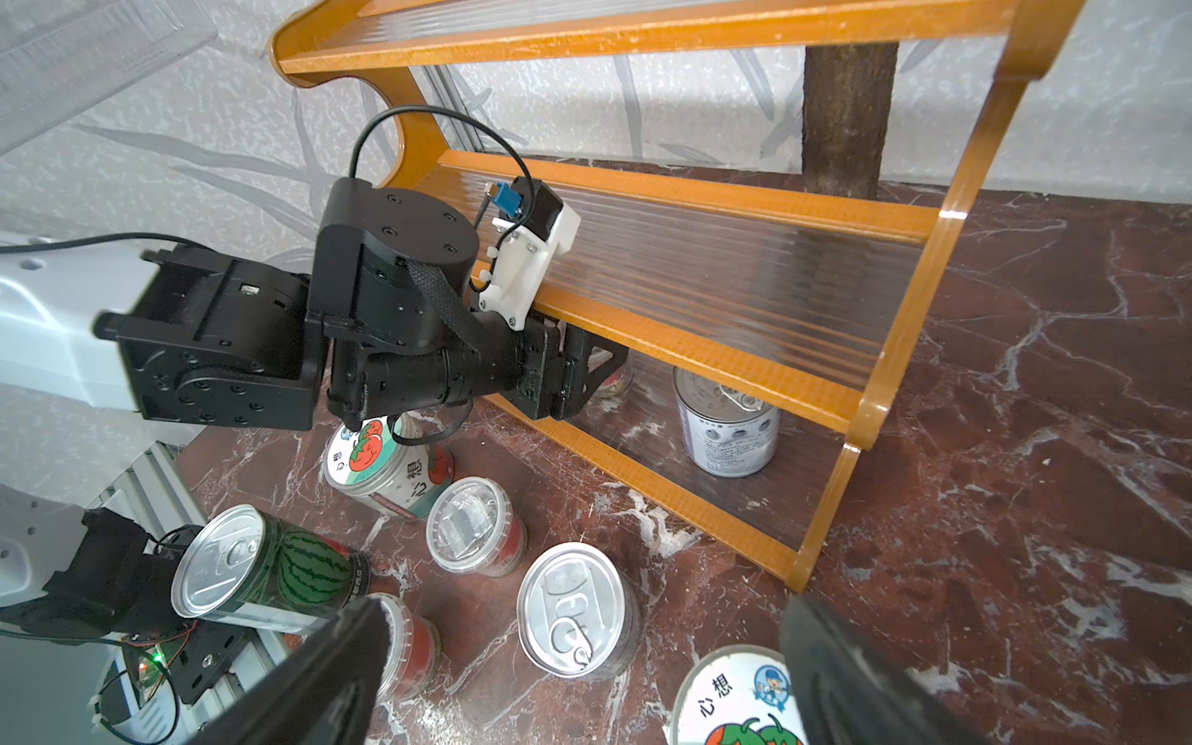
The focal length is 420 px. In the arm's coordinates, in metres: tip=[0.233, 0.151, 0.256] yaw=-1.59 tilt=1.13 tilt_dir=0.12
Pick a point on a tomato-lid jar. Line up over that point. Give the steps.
Tomato-lid jar: pixel (735, 699)
Where the gripper would land: (693, 683)
Error right in the picture ~ 0.027 m
Error up in the picture ~ -0.010 m
Picture right, in the arm's axes = (cos(yaw), sin(yaw)) = (cos(-1.59), sin(-1.59)) = (-0.019, -1.000)
Picture up, in the arm's axes = (-sin(yaw), cos(yaw)) = (1.000, -0.019)
Move = error right * picture right + error up * picture up = 0.027 * (-0.019, -1.000) + (-0.010) * (1.000, -0.019) = (-0.011, -0.027) m
Goal = tip + move = (0.233, 0.151) + (-0.011, -0.027) = (0.222, 0.124) m
Distance to move = sqrt((-0.011)**2 + (-0.027)**2) = 0.029 m
Lined up before moving (within 0.02 m)? 0.029 >= 0.02, so no
